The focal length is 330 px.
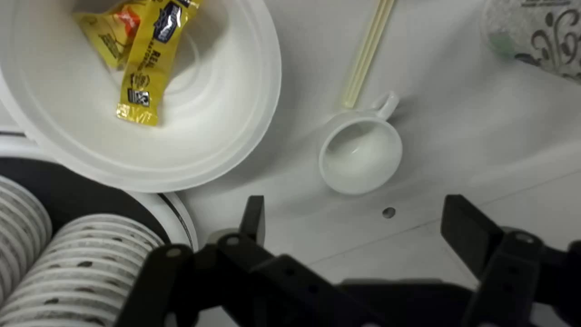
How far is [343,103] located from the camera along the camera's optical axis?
0.268 m

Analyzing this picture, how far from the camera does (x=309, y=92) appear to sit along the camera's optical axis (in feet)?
0.856

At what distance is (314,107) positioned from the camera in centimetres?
26.8

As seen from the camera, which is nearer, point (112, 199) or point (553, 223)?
point (112, 199)

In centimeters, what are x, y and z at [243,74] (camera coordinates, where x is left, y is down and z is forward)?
(3.5, -6.4, 23.2)

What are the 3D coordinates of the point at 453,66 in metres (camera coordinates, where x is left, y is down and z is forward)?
(-0.130, -0.080, 0.269)

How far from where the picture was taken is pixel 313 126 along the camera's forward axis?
27.5 cm

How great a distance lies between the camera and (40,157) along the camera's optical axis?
0.675ft

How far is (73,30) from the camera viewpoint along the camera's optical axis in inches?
8.32

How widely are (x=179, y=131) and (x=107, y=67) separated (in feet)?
0.207

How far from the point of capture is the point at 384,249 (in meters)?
0.353

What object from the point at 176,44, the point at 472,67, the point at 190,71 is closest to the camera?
the point at 176,44

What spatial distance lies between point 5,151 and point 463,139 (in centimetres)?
34.8

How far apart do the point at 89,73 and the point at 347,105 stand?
0.188 meters

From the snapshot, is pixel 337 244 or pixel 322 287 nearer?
pixel 322 287

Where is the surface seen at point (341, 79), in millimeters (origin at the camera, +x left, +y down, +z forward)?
(-38, -68, 260)

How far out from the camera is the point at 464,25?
25.5 centimetres

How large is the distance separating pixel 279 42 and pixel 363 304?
8.01 inches

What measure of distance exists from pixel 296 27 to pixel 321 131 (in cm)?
7.7

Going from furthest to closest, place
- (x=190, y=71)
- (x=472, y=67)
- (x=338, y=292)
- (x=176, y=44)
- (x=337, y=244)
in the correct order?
(x=337, y=244)
(x=472, y=67)
(x=190, y=71)
(x=176, y=44)
(x=338, y=292)

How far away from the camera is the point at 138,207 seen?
0.823 ft

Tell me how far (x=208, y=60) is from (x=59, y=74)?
0.305 ft

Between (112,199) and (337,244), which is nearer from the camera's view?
(112,199)
